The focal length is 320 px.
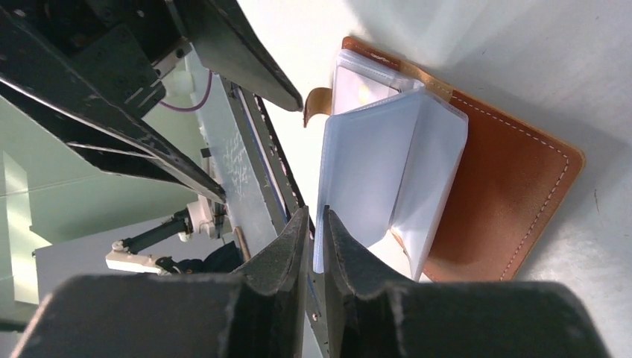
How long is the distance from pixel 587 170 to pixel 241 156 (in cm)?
50.5

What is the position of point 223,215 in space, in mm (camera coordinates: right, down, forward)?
(-303, 114, 1028)

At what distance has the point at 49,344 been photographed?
0.029 meters

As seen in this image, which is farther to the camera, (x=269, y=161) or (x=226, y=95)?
(x=226, y=95)

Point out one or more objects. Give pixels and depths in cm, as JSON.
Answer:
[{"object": "brown leather", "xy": [507, 186], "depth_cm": 13.1}]

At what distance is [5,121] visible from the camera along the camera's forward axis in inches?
52.93

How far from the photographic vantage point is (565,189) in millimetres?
109

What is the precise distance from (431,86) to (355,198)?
6.6 centimetres

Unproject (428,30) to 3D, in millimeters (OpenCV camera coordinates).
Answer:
(52, -71, 153)

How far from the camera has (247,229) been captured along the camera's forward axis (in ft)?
2.210

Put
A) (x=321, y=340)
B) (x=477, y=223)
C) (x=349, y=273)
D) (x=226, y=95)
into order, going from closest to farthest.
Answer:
1. (x=349, y=273)
2. (x=477, y=223)
3. (x=321, y=340)
4. (x=226, y=95)

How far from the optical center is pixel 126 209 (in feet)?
6.428

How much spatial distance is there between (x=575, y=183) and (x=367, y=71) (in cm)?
11.2

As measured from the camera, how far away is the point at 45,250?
187.9 centimetres

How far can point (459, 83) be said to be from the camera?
14.5 cm

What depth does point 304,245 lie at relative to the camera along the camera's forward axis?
103 mm

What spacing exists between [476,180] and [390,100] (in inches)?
2.09
